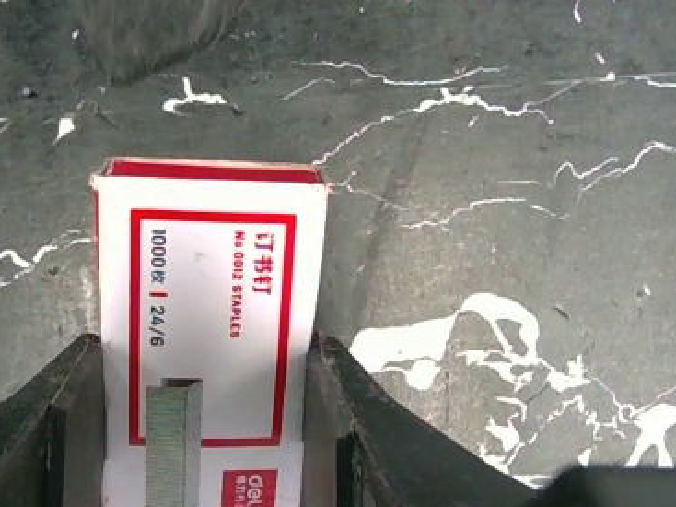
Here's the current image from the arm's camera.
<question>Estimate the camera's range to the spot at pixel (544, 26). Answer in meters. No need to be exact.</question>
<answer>0.21 m</answer>
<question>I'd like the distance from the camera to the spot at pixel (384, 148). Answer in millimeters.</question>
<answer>207 mm</answer>
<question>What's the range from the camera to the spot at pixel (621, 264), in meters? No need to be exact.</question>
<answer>0.21 m</answer>
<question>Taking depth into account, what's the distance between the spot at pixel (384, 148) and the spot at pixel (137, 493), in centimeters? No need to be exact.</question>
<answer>11 cm</answer>
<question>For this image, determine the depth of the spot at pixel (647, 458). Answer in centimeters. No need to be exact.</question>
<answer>21 cm</answer>
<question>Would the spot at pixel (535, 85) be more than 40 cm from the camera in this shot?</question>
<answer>Nope</answer>
